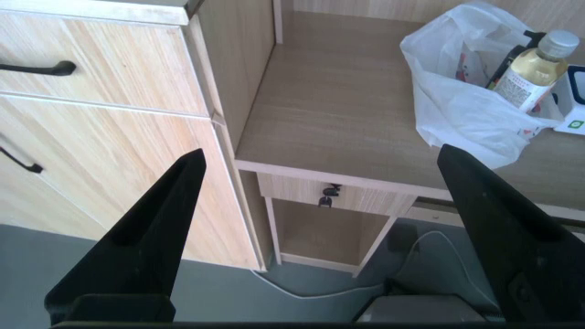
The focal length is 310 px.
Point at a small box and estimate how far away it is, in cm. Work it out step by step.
Pixel: (569, 87)
Edge pixels: (568, 67), (568, 132)
Size in the image = 132 - 67 = 65 px
Actual size ≈ 11.1 cm
Depth = focal length × actual size / size in the image = 310 × 11.1 / 65 = 52.9 cm
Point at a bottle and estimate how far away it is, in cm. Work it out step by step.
Pixel: (533, 73)
Edge pixels: (522, 53), (555, 80)
Size in the image = √((555 - 522)² + (80 - 53)²) = 43 px
Actual size ≈ 5.7 cm
Depth = focal length × actual size / size in the image = 310 × 5.7 / 43 = 41.1 cm
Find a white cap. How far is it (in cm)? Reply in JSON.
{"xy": [559, 42], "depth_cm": 38.9}
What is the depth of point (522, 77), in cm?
42.8
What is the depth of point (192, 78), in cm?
34.3
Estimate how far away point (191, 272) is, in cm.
106.3
